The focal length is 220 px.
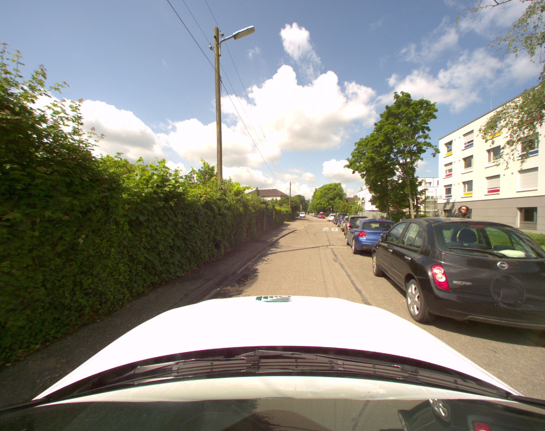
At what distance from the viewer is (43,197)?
2.43 m

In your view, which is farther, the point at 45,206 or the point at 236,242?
the point at 236,242

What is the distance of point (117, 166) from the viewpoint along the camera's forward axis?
317 cm

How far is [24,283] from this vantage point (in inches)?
85.9

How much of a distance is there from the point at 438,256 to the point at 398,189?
2387cm

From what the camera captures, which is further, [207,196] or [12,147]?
[207,196]

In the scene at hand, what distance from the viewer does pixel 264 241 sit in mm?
11593

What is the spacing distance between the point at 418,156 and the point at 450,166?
12350 millimetres

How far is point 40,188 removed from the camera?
7.71 ft

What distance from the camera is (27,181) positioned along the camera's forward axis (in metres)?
2.26

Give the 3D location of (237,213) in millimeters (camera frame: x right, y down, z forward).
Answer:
(-1349, -81, 8376)

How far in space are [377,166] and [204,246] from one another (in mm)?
21830

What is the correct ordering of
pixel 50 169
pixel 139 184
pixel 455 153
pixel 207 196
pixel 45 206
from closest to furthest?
pixel 45 206, pixel 50 169, pixel 139 184, pixel 207 196, pixel 455 153

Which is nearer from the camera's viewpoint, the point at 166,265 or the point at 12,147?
the point at 12,147

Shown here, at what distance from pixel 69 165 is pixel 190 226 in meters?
3.06

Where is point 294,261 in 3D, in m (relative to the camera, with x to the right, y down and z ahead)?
(0.72, 1.49, 7.23)

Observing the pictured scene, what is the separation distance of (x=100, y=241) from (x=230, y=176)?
34.4 feet

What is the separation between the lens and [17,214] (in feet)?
7.47

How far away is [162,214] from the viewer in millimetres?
4359

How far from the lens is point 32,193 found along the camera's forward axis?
2.42 meters

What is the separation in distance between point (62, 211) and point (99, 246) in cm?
78

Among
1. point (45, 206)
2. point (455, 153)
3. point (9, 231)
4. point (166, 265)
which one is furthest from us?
point (455, 153)

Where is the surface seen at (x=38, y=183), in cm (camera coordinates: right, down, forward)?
(-256, -35, 235)
